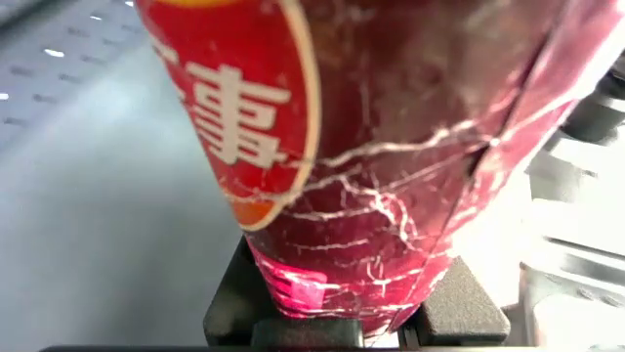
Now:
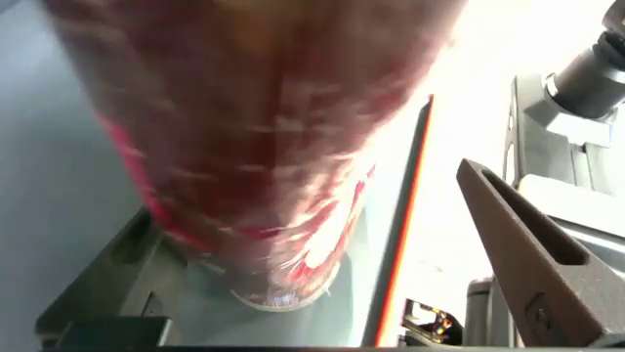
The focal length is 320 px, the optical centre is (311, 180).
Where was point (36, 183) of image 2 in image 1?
[122, 219]
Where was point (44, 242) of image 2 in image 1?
[132, 268]
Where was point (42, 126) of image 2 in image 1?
[123, 172]
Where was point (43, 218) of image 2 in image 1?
[129, 248]
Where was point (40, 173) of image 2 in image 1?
[124, 211]
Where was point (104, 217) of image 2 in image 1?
[176, 246]
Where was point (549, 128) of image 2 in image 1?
[555, 152]
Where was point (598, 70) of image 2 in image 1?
[595, 98]
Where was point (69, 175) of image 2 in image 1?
[147, 212]
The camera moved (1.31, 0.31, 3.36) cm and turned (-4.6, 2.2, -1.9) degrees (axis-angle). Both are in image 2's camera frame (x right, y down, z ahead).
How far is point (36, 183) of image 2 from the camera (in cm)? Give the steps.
In image 1: (122, 219)
Lens distortion: small
With the camera's turn undone = (122, 219) rotated by (4.6, -2.2, 1.9) degrees = (105, 187)
Parallax in x = 105 - 36 = 69 px
Pixels from centre = 105 - 311 = -206 px
Depth = (focal length * move right - pixels from centre * move ahead) / parallax = (320 * 1.31 - (-206) * 3.36) / 69 = (419.2 - (-692.16)) / 69 = 1111.36 / 69 = 16.1 cm
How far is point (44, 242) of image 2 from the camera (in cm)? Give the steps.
In image 1: (132, 268)
Lens distortion: small
With the camera's turn undone = (132, 268) rotated by (4.6, -2.2, 1.9) degrees = (117, 236)
Parallax in x = 117 - 44 = 73 px
Pixels from centre = 117 - 311 = -194 px
Depth = (focal length * move right - pixels from centre * move ahead) / parallax = (320 * 1.31 - (-194) * 3.36) / 73 = (419.2 - (-651.84)) / 73 = 1071.04 / 73 = 14.7 cm
